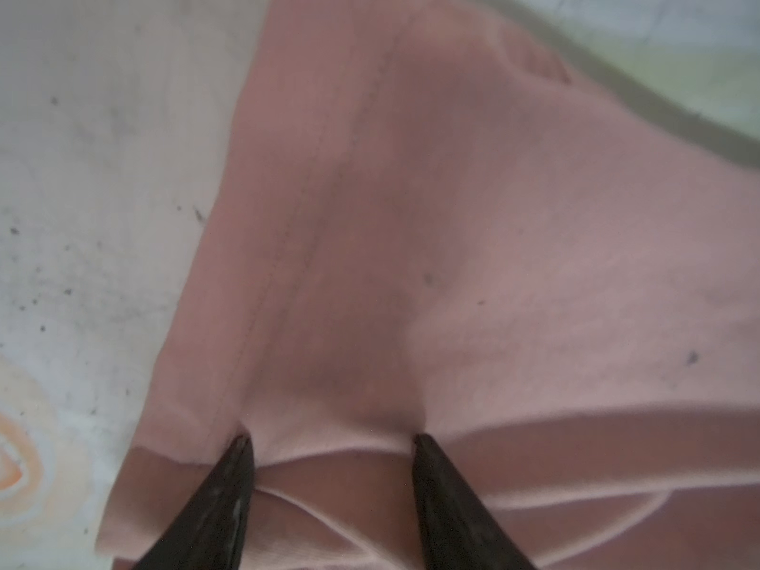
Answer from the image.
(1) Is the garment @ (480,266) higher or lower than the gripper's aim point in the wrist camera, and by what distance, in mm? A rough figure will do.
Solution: 53 mm up.
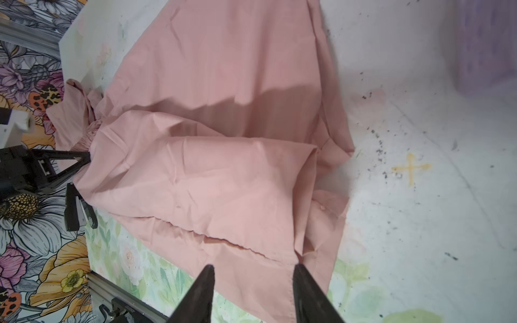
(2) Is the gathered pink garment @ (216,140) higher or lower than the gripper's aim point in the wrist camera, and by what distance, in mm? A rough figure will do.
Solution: 35 mm up.
